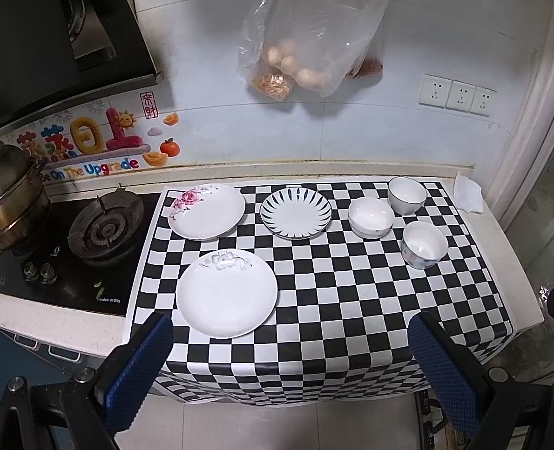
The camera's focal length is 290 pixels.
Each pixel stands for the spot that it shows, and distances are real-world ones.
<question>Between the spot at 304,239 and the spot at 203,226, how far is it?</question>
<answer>0.240 meters</answer>
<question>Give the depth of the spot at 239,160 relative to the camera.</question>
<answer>0.762 meters</answer>
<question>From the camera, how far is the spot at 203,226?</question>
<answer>0.659 meters</answer>
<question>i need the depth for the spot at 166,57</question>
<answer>0.536 meters</answer>
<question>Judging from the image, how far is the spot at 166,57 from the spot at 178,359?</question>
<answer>0.630 meters</answer>
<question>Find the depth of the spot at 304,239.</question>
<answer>0.624 meters</answer>
